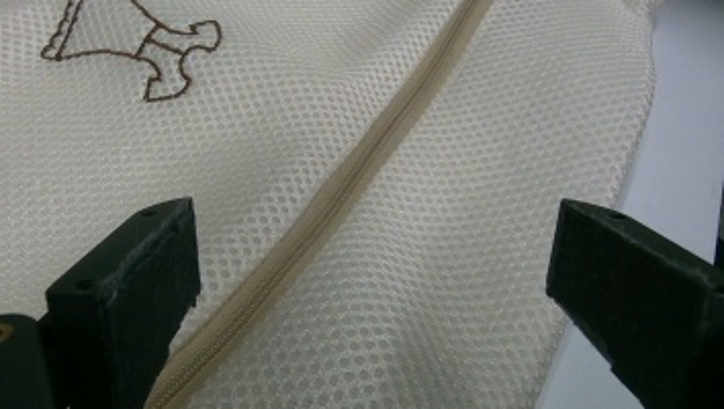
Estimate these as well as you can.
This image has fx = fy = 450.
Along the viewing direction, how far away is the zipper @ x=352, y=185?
The camera is 16.5cm from the zipper @ x=352, y=185.
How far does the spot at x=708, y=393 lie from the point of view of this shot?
About 7.0cm from the camera.
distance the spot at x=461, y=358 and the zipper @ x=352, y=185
Straight line: 7.0cm.
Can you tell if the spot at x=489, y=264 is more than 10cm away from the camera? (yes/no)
Yes.
